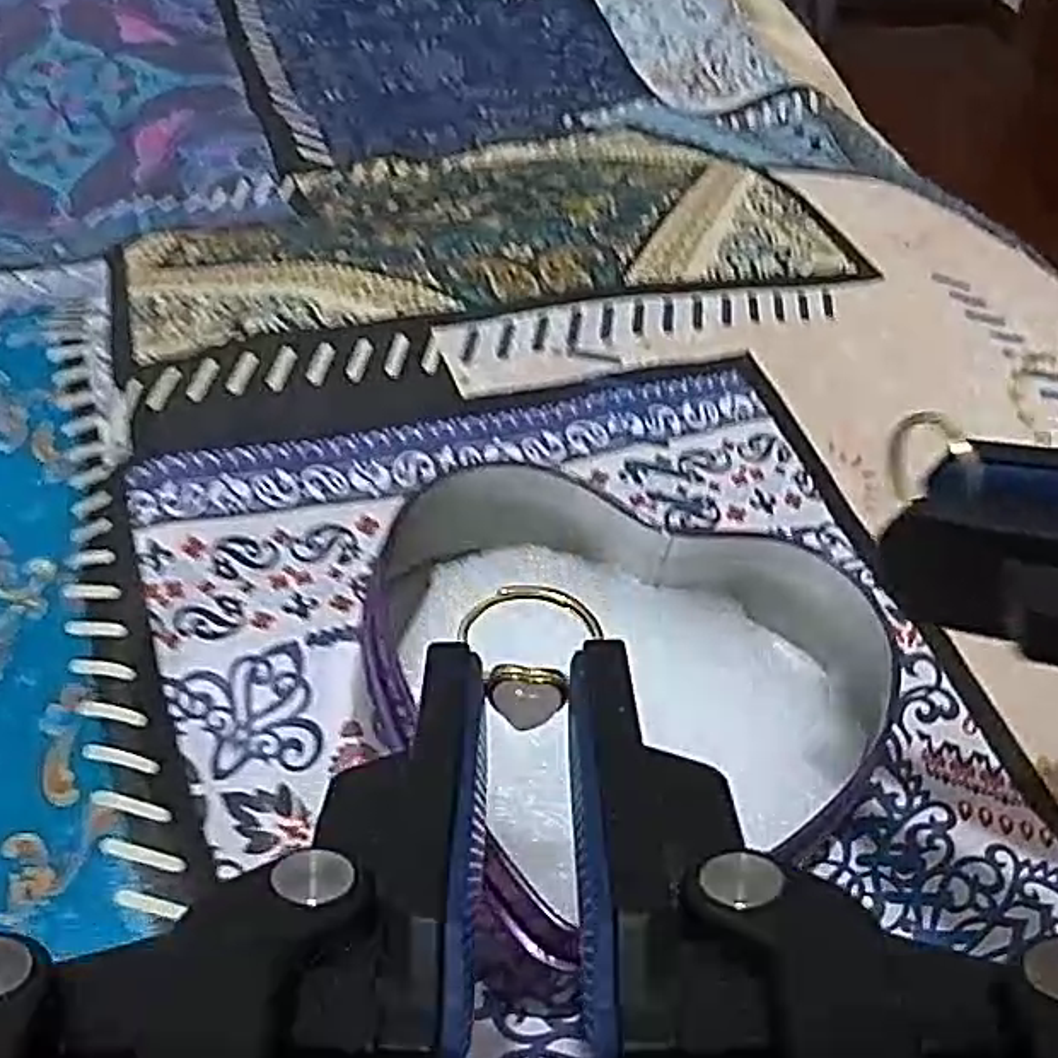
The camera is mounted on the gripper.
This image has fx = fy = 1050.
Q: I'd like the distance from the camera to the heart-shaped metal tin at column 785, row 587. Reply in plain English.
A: Roughly 207 mm from the viewpoint.
